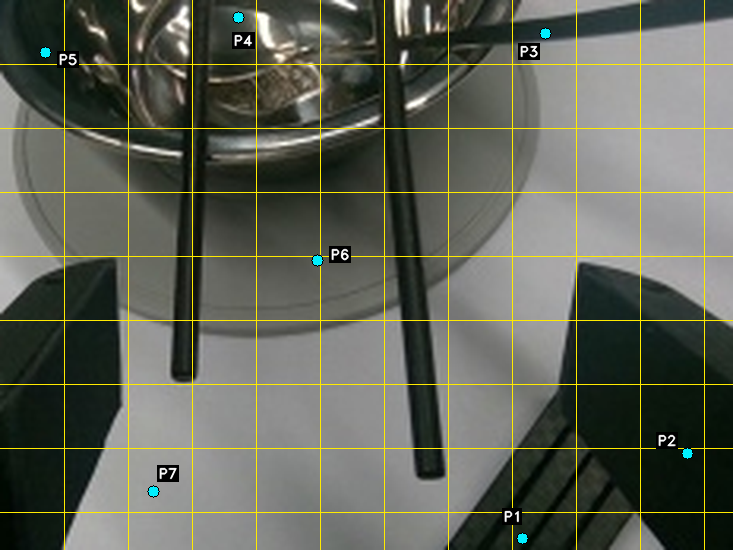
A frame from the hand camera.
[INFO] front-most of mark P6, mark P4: mark P6
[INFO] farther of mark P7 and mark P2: mark P7
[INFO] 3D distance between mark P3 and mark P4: 11.3 cm
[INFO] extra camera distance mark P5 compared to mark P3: 2.9 cm
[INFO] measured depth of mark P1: 14.9 cm
